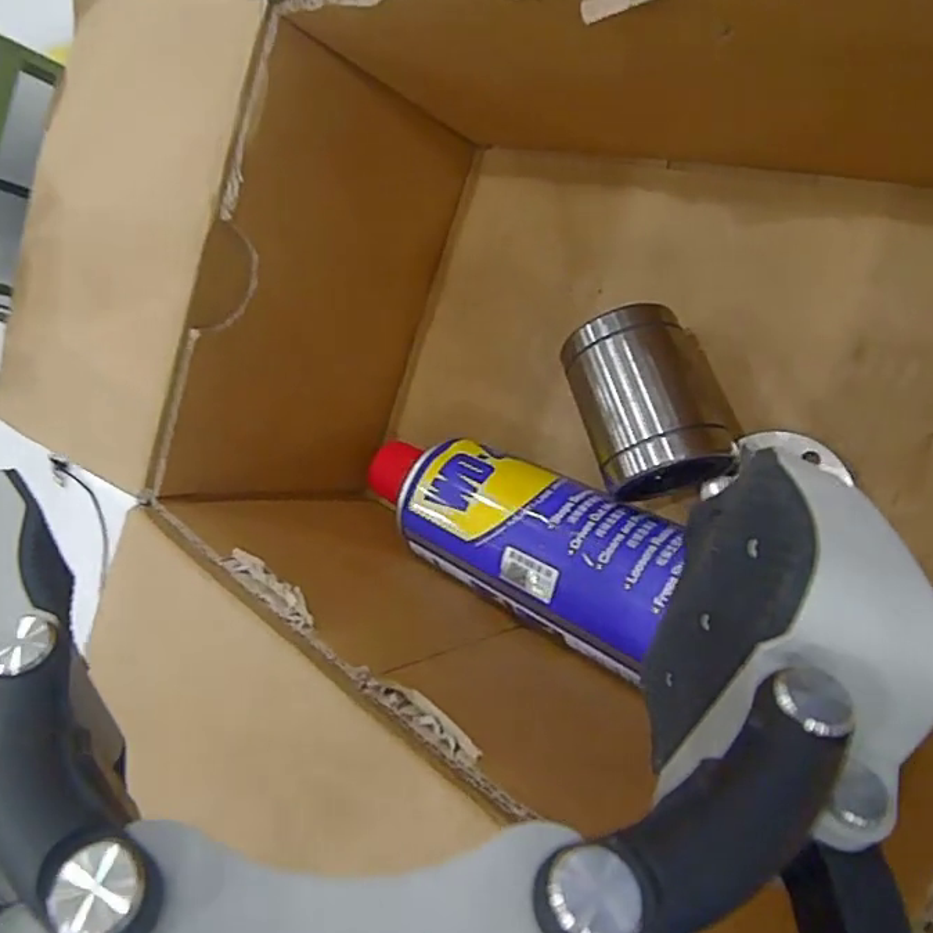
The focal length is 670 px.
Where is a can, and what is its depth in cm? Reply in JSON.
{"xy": [526, 546], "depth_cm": 27.4}
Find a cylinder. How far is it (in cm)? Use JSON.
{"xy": [642, 402], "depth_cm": 25.8}
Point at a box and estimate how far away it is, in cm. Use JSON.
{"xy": [763, 97], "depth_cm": 21.3}
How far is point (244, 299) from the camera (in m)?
0.307
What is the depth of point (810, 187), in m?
0.265
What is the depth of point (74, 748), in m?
0.076
